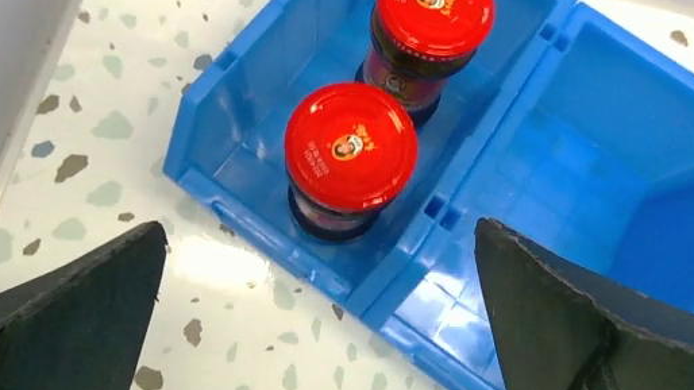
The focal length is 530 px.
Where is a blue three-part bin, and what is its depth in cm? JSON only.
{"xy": [571, 134], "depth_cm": 42.2}
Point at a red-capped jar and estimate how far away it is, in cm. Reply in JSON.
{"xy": [349, 136], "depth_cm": 26.0}
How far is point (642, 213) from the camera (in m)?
0.397
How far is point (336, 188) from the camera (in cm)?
25.1
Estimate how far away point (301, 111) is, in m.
0.262
